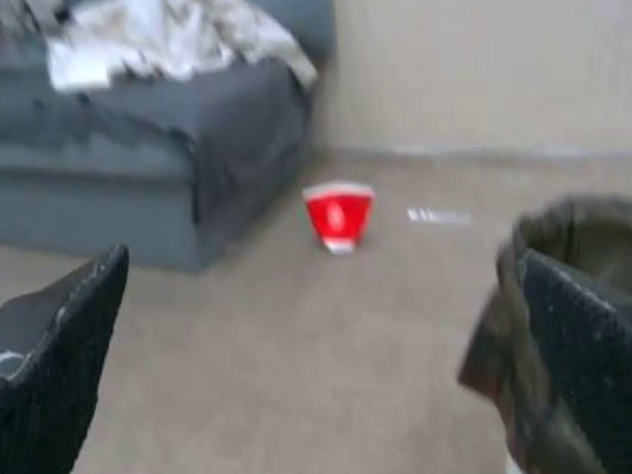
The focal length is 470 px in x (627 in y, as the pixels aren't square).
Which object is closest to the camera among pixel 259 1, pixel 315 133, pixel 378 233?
pixel 378 233

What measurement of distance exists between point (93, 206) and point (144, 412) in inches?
19.85

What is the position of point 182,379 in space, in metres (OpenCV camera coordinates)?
(-0.202, 0.162, 0.699)

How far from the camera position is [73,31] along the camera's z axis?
128.9 cm

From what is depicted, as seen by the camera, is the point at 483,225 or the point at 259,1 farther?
the point at 259,1

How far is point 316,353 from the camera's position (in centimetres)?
75.8

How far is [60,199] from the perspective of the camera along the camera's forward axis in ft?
3.390

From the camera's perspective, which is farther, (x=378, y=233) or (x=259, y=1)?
(x=259, y=1)

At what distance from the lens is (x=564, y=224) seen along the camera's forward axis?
516 mm

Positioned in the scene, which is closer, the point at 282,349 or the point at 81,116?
the point at 282,349

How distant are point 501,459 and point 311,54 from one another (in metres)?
1.091

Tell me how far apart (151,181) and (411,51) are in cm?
88.7

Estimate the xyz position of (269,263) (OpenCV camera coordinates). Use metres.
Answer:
(-0.099, 0.043, 1.009)

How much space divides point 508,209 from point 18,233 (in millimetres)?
1195

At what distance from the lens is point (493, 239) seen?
107.3 centimetres

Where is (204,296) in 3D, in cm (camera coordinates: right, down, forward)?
(-21.5, 8.7, 90.4)

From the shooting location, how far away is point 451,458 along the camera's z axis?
1.920 feet

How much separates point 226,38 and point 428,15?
602mm

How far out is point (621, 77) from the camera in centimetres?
138.6

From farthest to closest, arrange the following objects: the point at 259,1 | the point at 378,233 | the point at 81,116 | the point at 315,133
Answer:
the point at 315,133 > the point at 259,1 > the point at 378,233 > the point at 81,116

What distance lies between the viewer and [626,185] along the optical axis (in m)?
1.274

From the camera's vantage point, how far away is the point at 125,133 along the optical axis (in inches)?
36.08

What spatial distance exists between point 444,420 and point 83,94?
2.895 ft
